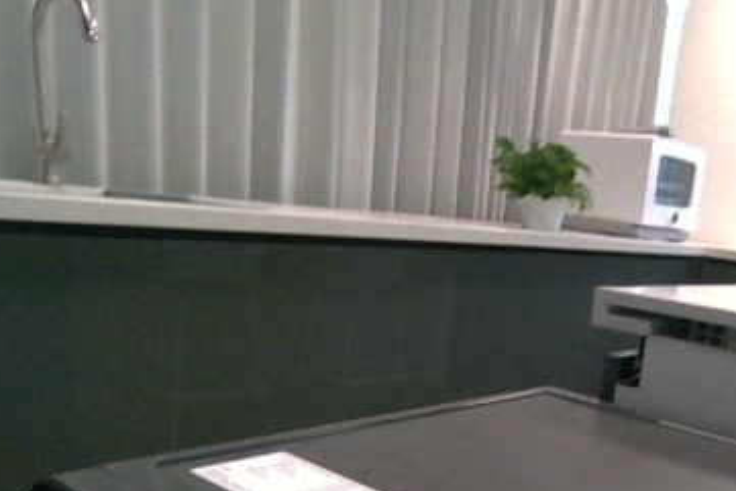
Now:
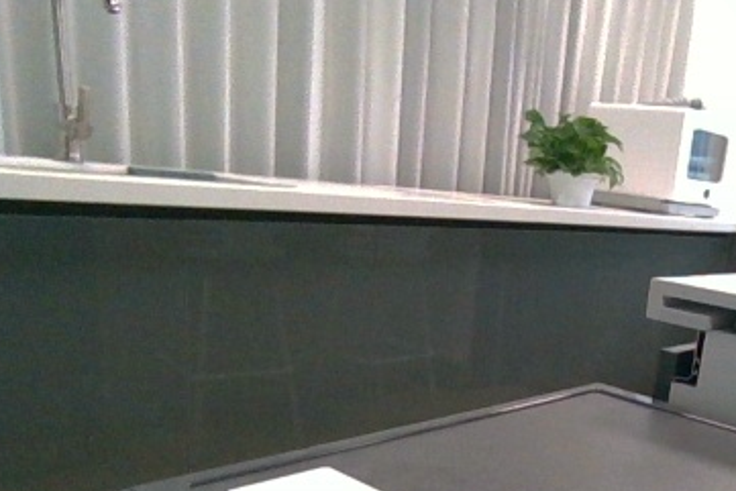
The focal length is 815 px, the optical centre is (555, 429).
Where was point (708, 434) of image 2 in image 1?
[647, 430]
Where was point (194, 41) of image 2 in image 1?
[172, 70]
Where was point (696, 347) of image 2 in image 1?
[638, 352]
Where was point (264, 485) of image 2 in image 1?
[224, 466]
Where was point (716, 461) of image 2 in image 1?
[651, 452]
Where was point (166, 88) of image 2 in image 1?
[144, 115]
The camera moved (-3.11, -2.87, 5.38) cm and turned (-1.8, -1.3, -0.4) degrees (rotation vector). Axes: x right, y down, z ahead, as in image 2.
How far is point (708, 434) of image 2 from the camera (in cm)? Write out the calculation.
Same point in image 1: (647, 430)
Lens distortion: small
Without the rotation = (647, 430) rotated by (1.8, 1.3, 0.4) degrees = (666, 405)
Parallax in x = 666 − 708 = -42 px
Pixels from centre = 666 − 555 = 111 px
Depth = (focal length × move right − pixels from centre × move ahead) / parallax = (815 × (-3.11) − 111 × 5.38) / (-42) = (-2534.65 − 597.18) / (-42) = -3131.83 / (-42) = 74.6 cm
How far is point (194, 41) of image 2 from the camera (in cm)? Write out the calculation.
Same point in image 1: (172, 70)
Lens distortion: small
Without the rotation = (172, 70) rotated by (1.8, 1.3, 0.4) degrees = (192, 40)
Parallax in x = 192 − 194 = -2 px, too small to triangulate
Estimated depth ≈ 198.6 cm
